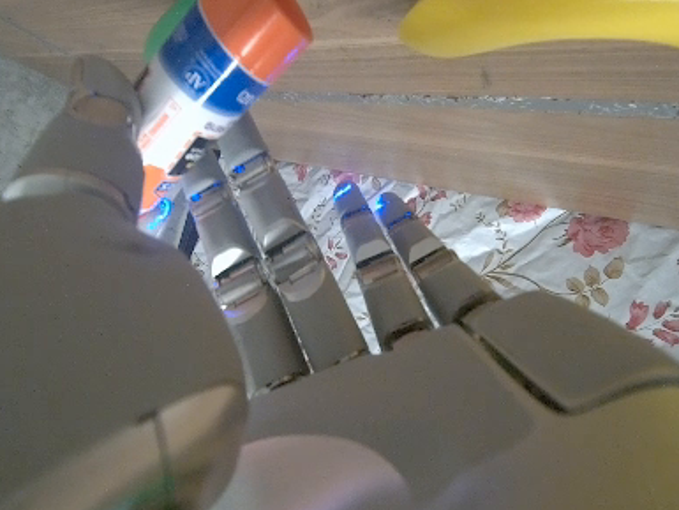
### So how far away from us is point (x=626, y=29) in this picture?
Approx. 15.0 centimetres.

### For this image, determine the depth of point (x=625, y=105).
Approx. 24.9 centimetres.

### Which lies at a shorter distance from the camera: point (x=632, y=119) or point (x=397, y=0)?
Point (x=397, y=0).

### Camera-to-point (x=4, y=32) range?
Approx. 51.6 centimetres.

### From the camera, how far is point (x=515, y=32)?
Approx. 16.8 centimetres.

